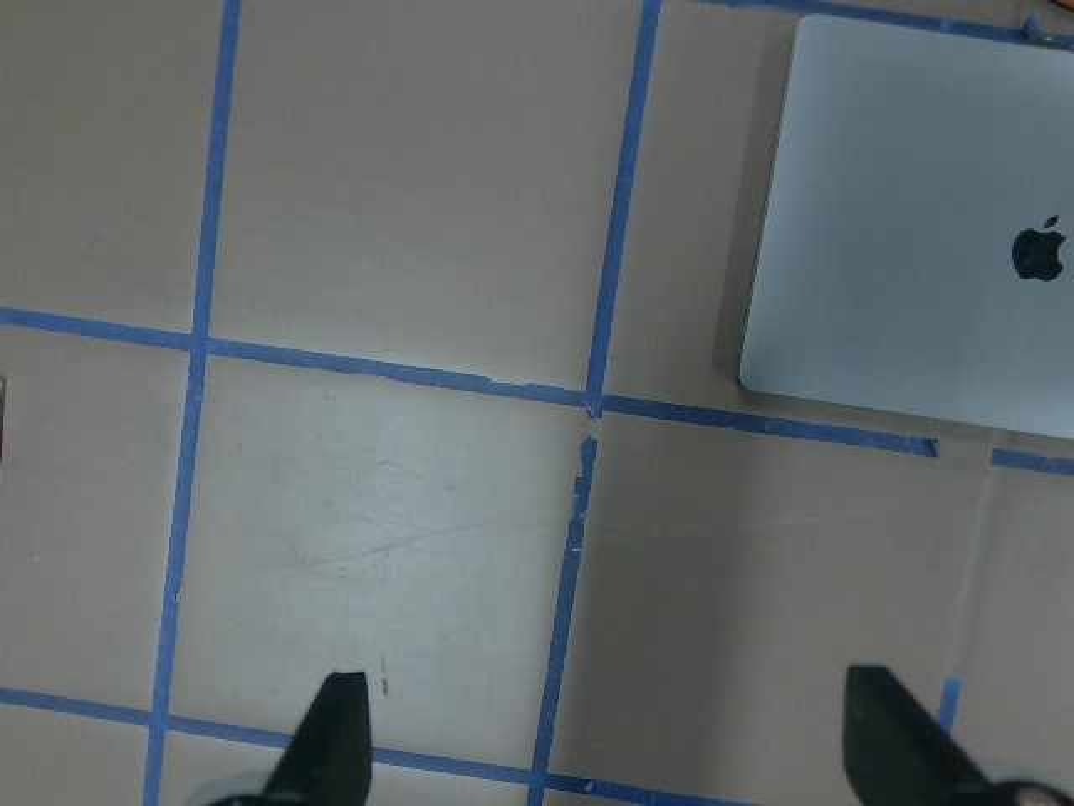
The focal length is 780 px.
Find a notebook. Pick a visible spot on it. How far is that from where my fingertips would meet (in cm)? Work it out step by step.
Where the fingertips would meet: pixel (601, 684), depth ~ 16.0 cm
Notebook: pixel (925, 217), depth ~ 43.7 cm
Ahead = object depth - fingertip depth = 43.7 - 16.0 = 27.7 cm
Right of the fingertips ~ 20.3 cm
Down from the fingertips ~ -16.2 cm
Straight-line distance = sqrt(ahead**2 + right**2 + down**2) = sqrt(27.7**2 + 20.3**2 + (-16.2)**2) = 38.0 cm
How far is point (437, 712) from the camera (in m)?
0.477
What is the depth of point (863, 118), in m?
0.433
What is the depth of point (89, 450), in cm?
46.8
